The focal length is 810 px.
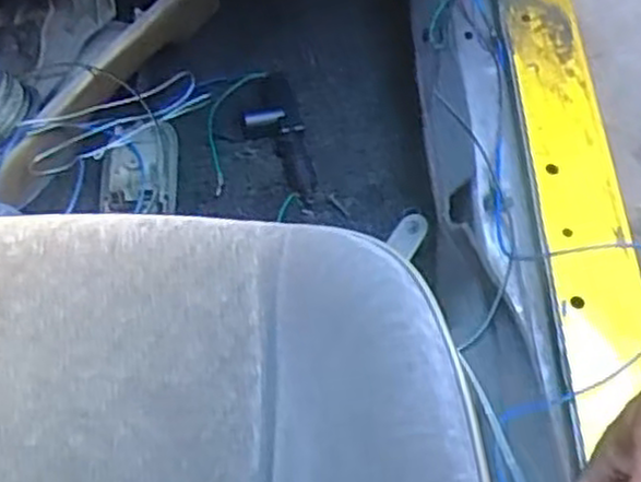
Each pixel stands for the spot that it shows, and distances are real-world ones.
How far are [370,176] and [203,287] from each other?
14.68 inches

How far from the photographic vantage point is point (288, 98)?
830mm

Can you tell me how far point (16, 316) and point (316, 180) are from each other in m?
0.390

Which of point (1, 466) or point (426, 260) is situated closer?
point (1, 466)

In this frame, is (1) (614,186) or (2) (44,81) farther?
(2) (44,81)

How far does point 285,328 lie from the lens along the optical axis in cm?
43.1

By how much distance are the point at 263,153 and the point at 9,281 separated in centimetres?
39.1

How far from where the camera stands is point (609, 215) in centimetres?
65.8

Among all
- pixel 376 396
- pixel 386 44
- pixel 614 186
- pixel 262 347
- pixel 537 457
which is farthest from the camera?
pixel 386 44

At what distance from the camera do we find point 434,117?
697mm

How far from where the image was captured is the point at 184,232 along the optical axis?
0.459 metres

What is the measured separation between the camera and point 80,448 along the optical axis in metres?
0.421

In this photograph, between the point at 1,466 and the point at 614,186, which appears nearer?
the point at 1,466

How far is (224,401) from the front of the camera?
43.2cm

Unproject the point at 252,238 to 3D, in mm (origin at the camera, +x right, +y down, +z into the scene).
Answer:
(-39, -1, 461)

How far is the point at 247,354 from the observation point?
44.0cm

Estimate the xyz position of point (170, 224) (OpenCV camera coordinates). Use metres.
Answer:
(-0.086, -0.009, 0.463)

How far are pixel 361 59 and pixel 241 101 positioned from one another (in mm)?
139

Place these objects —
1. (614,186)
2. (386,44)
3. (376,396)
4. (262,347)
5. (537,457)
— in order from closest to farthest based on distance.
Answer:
1. (376,396)
2. (262,347)
3. (537,457)
4. (614,186)
5. (386,44)

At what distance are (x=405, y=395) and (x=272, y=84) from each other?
19.88 inches

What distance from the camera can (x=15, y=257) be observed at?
445 millimetres

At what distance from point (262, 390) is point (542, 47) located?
45.8 centimetres

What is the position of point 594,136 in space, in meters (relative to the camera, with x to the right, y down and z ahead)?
(0.233, -0.089, 0.695)
